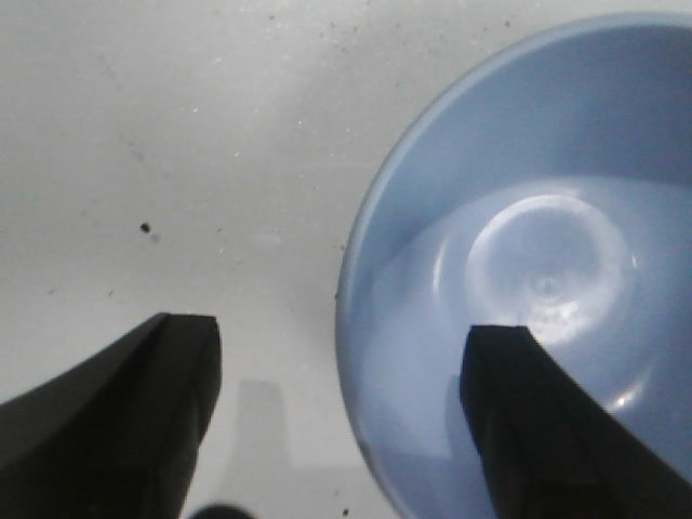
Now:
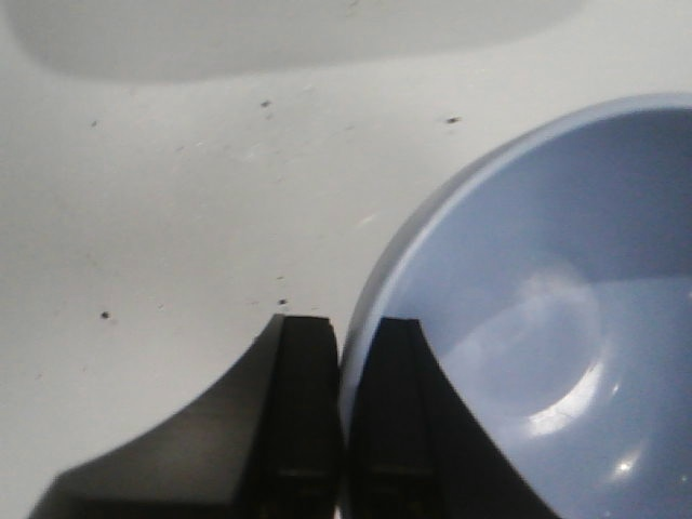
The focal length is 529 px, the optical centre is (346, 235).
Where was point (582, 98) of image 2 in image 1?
out of view
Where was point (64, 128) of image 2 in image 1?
out of view
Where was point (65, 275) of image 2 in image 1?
[100, 166]
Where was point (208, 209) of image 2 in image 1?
[298, 108]
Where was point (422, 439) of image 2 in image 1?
on the gripper
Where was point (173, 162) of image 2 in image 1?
[261, 35]
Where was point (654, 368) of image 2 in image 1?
out of view
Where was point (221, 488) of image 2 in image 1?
on the gripper
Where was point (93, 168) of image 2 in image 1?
[154, 26]
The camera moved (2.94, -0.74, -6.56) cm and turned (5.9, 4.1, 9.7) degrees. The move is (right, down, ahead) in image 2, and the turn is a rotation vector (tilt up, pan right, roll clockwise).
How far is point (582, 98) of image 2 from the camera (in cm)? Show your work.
Same point in image 1: out of view, so can't triangulate
Depth ≈ 25.8 cm
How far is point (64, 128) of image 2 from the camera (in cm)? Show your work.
Same point in image 1: out of view, so can't triangulate
Depth ≈ 24.0 cm
